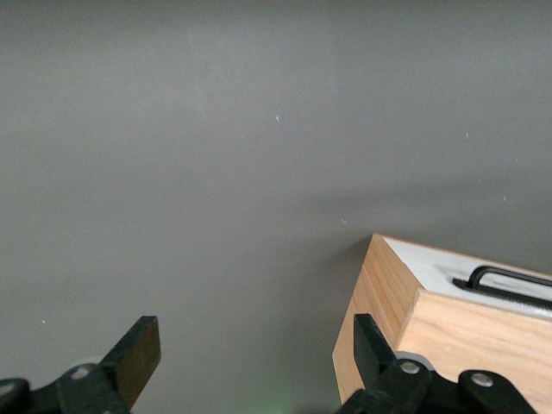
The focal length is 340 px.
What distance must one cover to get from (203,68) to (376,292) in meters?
0.430

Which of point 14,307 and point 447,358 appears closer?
point 447,358

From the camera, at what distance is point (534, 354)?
38.7 centimetres

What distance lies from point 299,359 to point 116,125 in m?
0.533

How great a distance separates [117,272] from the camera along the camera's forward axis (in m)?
0.603

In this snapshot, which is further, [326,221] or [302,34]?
[326,221]

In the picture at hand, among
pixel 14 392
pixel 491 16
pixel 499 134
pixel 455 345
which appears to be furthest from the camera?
pixel 499 134

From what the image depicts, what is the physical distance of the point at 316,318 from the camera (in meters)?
0.620

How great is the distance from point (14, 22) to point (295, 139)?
1.497 ft

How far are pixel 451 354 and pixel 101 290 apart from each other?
1.889 ft

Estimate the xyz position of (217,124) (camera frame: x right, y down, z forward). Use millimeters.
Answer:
(-97, -137, 534)

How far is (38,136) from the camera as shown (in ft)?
1.778

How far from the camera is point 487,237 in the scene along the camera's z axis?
575 millimetres

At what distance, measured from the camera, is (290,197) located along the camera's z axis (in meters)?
0.563

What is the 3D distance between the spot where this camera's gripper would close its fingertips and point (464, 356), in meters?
0.340

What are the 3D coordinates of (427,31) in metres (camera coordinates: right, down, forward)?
(0.222, -0.267, 0.494)

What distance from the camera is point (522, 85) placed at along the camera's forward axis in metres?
0.512

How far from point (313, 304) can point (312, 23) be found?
18.31 inches

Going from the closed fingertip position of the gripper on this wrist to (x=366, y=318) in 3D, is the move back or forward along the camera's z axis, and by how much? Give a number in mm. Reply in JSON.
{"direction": "back", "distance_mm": 22}

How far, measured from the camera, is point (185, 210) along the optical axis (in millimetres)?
571

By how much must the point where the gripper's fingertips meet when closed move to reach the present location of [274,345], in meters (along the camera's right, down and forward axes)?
(0.003, 0.195, 0.472)

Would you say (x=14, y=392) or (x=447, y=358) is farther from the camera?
(x=447, y=358)

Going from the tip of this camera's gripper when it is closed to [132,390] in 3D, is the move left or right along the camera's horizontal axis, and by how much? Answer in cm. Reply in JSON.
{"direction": "left", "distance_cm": 4.5}

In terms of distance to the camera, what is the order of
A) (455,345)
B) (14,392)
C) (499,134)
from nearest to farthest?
1. (14,392)
2. (455,345)
3. (499,134)

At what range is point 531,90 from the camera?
0.514 meters

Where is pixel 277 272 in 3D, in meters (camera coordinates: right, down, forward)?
(-0.002, 0.111, 0.598)

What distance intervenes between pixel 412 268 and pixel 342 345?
229mm
